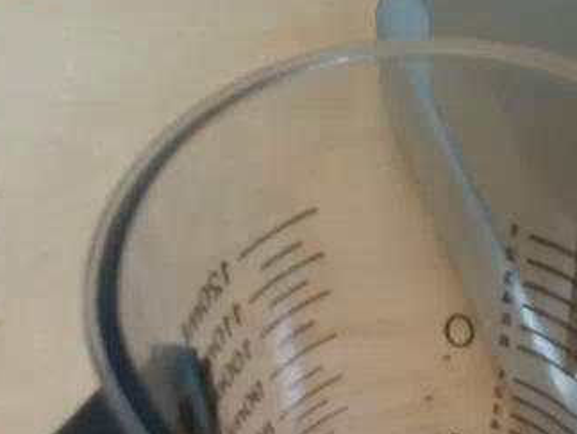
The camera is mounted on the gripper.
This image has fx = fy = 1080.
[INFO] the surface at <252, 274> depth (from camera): 11.2 cm.
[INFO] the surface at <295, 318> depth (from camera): 12.0 cm.
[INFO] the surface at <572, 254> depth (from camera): 10.8 cm.
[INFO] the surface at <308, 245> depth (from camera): 11.5 cm.
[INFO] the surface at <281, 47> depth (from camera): 45.0 cm.
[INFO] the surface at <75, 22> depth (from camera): 47.9 cm.
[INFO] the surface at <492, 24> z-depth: 26.2 cm.
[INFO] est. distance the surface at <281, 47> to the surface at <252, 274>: 34.7 cm.
